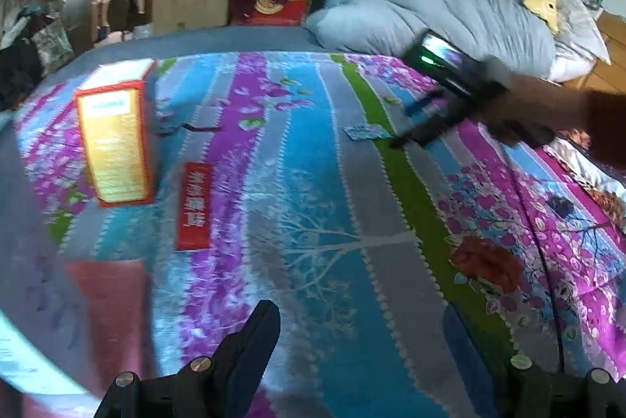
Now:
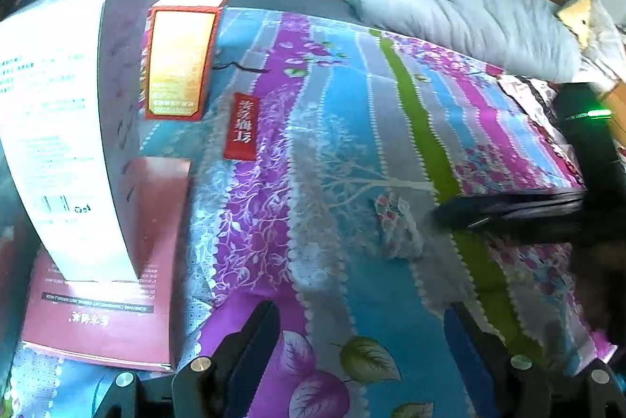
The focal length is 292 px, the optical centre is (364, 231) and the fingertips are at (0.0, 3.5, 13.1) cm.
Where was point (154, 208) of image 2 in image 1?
[111, 324]
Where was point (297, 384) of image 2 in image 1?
out of view
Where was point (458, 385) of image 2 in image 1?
out of view
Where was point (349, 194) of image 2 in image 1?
[319, 270]
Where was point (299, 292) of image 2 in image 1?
[272, 402]
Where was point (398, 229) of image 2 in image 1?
[378, 302]
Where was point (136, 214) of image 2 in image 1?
[94, 338]
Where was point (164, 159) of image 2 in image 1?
[114, 262]
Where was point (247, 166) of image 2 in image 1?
[203, 255]
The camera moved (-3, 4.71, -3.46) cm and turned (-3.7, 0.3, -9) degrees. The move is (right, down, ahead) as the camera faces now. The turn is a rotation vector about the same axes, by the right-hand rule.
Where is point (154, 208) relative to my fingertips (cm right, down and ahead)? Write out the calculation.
Same point in image 1: (111, 324)
Lens distortion: too large to triangulate
Estimated depth ≈ 18.1 cm
Right of the camera ≈ -16.2 cm
Down from the camera ≈ -1.7 cm
From the fingertips = (right, down, depth) − fingertips = (-16.2, -1.7, 18.1) − (0.0, 3.5, 13.1) = (-16.2, -5.2, 5.0) cm
Between the fingers? no
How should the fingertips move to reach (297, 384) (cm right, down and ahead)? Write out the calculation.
Same point in image 1: out of view, so can't triangulate
Estimated depth ≈ 16.6 cm
Right of the camera ≈ -4.3 cm
Down from the camera ≈ 9.9 cm
From the fingertips = (right, down, depth) − fingertips = (-4.3, 9.9, 16.6) − (0.0, 3.5, 13.1) = (-4.3, 6.4, 3.5) cm
Between the fingers? no
